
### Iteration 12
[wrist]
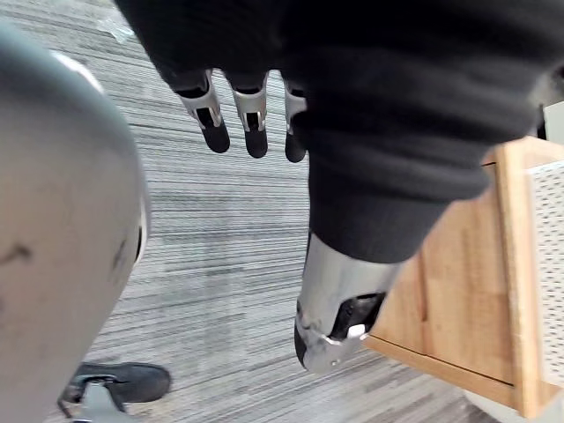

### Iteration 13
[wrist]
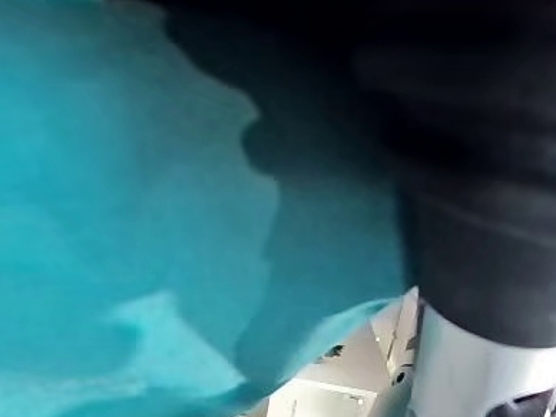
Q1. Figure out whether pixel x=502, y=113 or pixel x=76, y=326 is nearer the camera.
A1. pixel x=502, y=113

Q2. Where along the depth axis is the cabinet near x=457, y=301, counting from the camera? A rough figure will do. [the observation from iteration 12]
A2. 0.45 m

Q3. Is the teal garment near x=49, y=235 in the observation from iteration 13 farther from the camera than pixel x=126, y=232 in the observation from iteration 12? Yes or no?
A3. no

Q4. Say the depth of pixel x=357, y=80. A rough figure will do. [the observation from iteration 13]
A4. 0.07 m

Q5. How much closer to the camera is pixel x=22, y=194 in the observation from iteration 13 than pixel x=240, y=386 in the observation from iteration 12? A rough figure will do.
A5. 0.50 m

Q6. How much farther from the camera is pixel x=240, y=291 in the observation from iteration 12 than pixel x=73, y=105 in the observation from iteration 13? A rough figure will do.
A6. 0.51 m

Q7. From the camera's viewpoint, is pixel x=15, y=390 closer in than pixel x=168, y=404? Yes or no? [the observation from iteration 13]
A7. yes

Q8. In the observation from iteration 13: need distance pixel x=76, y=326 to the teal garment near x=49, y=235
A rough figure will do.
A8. 0.02 m

